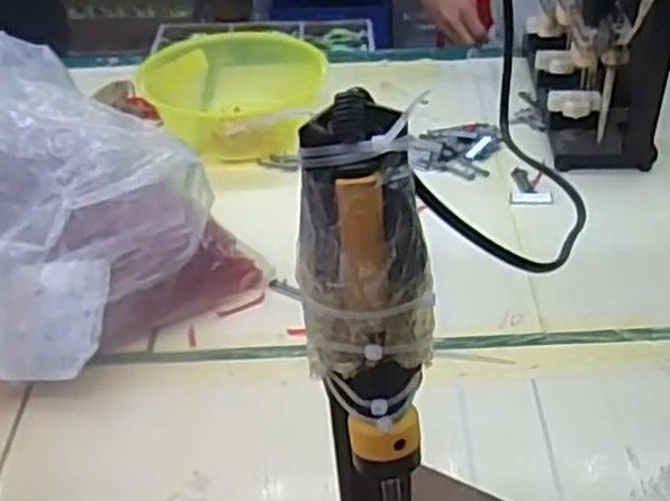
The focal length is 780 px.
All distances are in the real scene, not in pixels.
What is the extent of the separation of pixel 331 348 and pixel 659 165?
0.63 meters

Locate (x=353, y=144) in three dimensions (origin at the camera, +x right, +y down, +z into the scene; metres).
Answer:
(0.007, -0.034, 0.263)

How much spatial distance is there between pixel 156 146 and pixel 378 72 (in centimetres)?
50.7

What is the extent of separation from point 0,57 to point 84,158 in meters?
0.21

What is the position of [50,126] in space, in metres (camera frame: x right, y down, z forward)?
(-0.164, -0.070, 0.500)

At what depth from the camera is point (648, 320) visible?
2.047ft

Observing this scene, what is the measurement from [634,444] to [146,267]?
395 mm

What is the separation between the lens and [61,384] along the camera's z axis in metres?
0.62

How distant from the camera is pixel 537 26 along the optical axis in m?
0.96

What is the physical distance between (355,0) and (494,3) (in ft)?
3.96

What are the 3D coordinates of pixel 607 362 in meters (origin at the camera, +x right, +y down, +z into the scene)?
(0.218, 0.089, 0.598)

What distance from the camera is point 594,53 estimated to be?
2.456ft

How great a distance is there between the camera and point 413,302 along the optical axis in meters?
0.28

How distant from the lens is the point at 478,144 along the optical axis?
0.84 m

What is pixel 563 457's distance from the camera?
525mm

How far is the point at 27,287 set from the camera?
1.990 ft

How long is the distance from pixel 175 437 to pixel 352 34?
1.24 meters

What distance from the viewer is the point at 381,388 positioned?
28.7cm
